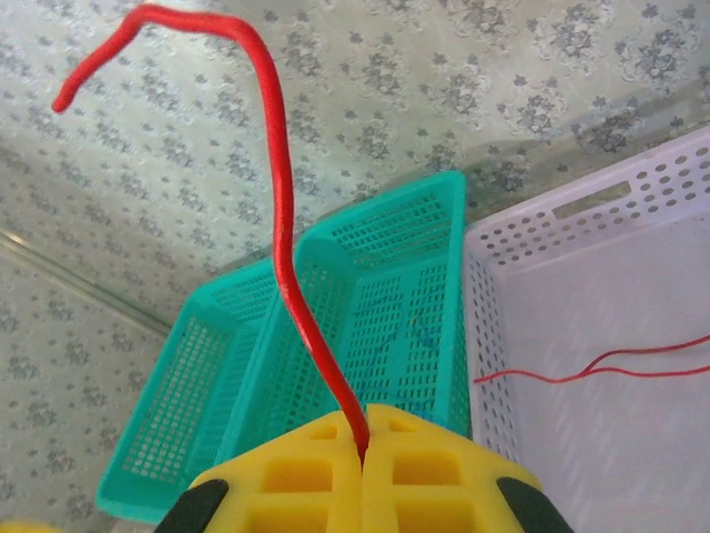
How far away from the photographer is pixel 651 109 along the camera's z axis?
0.45m

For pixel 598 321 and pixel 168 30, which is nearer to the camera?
pixel 598 321

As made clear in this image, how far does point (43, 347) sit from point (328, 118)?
26.40 inches

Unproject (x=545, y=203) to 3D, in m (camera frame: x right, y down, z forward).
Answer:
(0.181, -0.061, 0.414)

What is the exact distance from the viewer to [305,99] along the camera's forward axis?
1.609 ft

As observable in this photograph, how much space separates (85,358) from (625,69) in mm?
948

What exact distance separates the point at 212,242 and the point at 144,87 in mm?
272

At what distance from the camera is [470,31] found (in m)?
0.41

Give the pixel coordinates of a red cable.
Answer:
(284, 222)

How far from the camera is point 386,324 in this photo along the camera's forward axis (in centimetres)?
56.5

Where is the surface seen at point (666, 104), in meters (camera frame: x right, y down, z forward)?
(0.317, -0.166, 0.439)

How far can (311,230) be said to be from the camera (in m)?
0.62

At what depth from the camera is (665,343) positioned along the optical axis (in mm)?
352

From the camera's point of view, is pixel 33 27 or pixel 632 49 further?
pixel 33 27

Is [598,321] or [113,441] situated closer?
[598,321]

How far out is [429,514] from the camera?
6.0cm

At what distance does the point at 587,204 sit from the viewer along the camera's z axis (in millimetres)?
411

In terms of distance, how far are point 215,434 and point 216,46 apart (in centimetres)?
53.4
